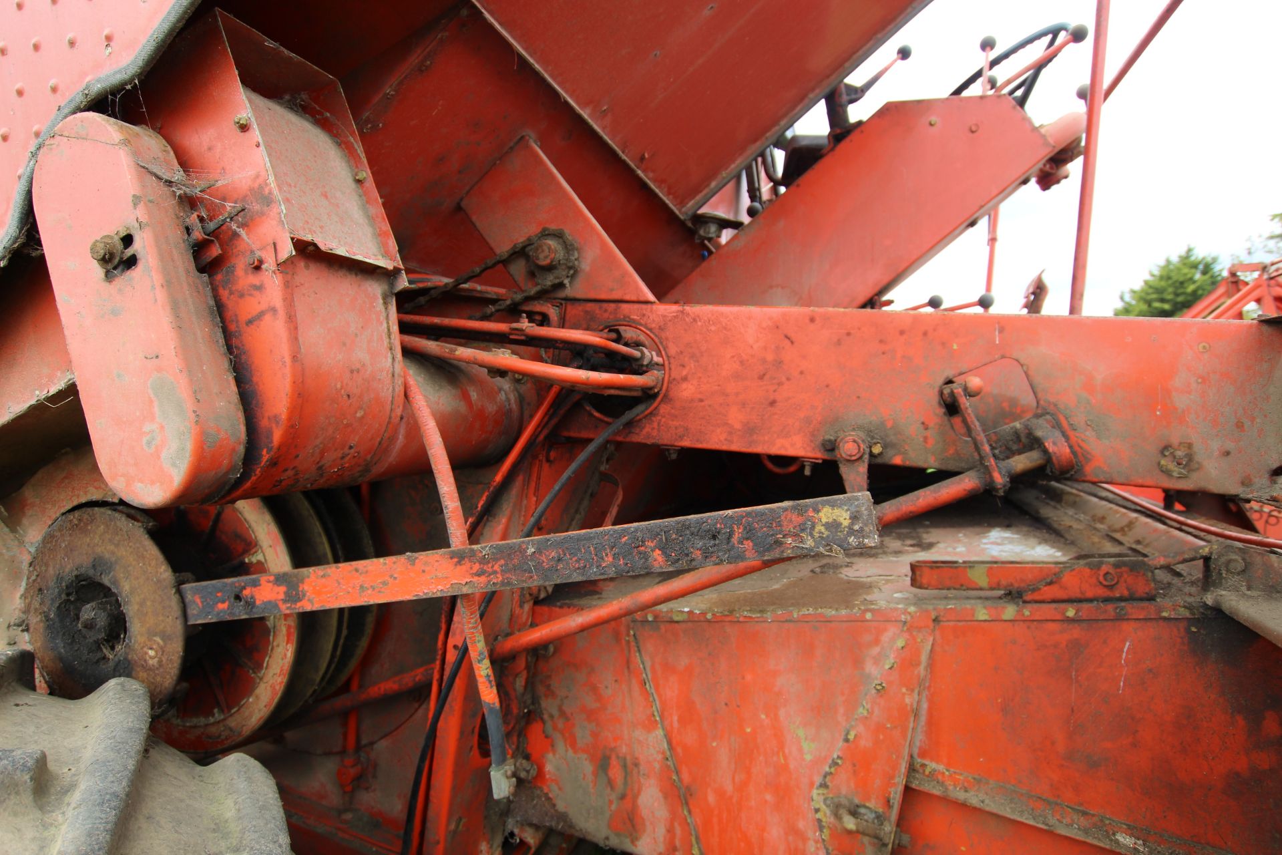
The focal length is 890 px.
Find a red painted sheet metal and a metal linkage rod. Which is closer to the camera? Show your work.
Red painted sheet metal: pixel (288, 252), depth ≈ 101.6 cm
Metal linkage rod: pixel (674, 590), depth ≈ 124.9 cm
Compare the depths: 101.6 < 124.9
Answer: red painted sheet metal
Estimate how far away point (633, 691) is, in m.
1.438
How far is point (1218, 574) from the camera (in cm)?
117.5
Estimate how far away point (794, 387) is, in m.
1.389
